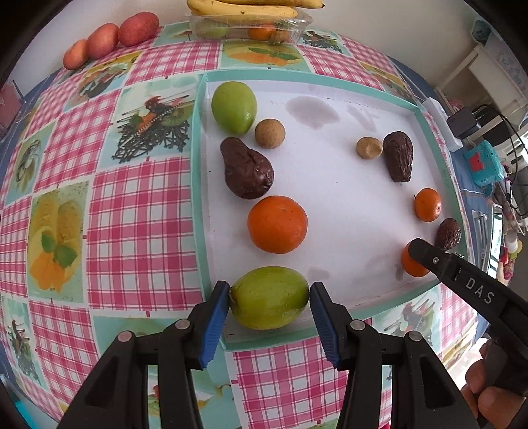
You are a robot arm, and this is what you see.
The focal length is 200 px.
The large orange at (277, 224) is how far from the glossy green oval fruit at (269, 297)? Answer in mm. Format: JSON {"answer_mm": 42}
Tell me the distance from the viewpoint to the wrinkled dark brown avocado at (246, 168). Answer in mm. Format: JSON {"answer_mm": 123}
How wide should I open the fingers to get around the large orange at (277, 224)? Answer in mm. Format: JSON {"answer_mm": 38}
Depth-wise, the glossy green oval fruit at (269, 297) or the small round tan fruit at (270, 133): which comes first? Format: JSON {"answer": "glossy green oval fruit"}
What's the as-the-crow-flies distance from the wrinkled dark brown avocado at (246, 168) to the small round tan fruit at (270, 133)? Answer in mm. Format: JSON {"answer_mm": 45}
